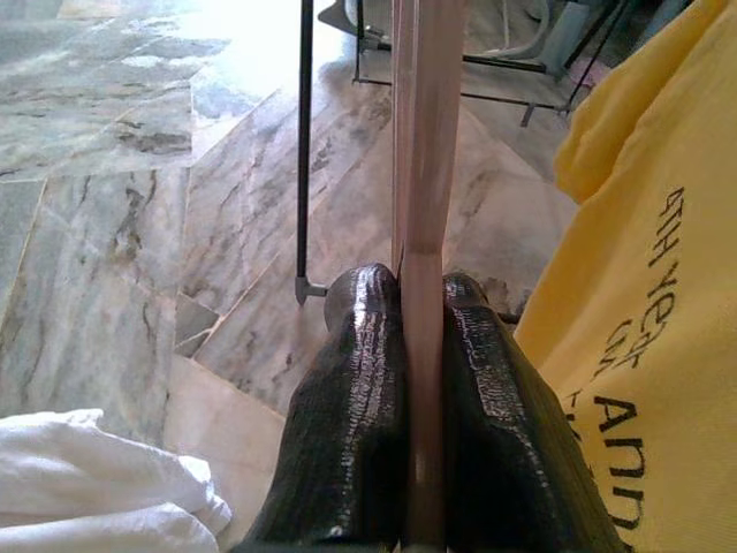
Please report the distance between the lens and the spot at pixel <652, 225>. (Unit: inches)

About 10.6 in

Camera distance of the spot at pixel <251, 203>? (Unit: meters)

About 1.027 m

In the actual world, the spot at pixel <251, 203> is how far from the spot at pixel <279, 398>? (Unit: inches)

About 17.2 in

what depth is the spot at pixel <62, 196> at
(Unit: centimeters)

About 100.5 cm

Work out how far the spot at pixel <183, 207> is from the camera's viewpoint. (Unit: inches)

About 39.8 in

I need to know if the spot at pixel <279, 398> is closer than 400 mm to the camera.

No

